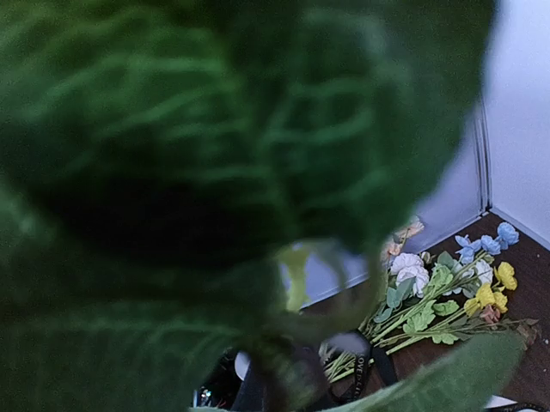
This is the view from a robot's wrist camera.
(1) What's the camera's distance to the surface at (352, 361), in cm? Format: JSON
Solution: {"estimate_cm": 45.4}
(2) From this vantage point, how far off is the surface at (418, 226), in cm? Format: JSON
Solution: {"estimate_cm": 65.7}
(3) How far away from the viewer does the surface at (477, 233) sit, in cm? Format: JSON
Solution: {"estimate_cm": 59.7}
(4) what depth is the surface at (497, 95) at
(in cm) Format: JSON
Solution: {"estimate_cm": 48.8}
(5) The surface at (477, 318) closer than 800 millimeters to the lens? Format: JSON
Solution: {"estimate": true}
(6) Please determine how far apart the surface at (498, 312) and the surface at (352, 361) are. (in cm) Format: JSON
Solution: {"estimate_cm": 27.5}
